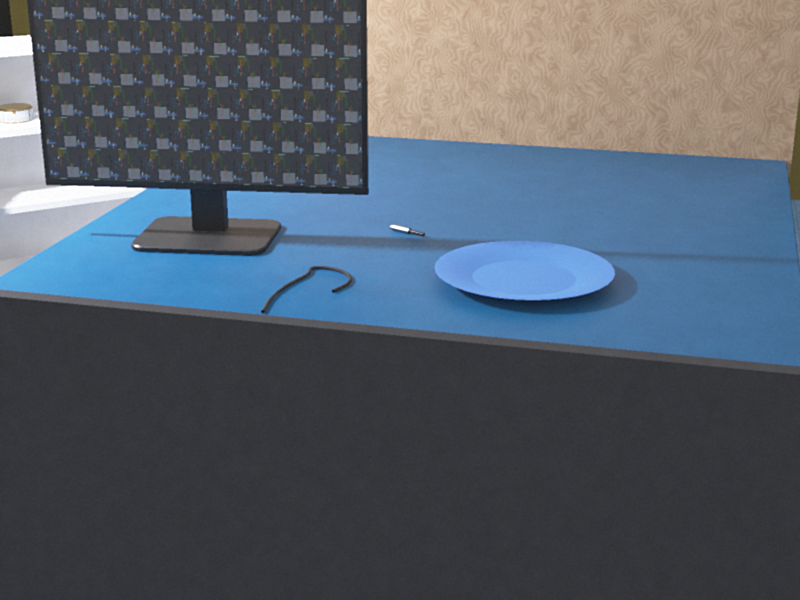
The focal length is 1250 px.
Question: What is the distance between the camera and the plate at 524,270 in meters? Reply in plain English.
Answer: 1.89 meters, roughly.

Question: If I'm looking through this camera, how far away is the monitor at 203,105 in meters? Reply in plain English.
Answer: Roughly 1.97 meters.

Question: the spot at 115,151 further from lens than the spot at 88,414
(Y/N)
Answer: Y

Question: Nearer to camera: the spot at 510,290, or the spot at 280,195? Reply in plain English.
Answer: Pretty sure it's the spot at 510,290.

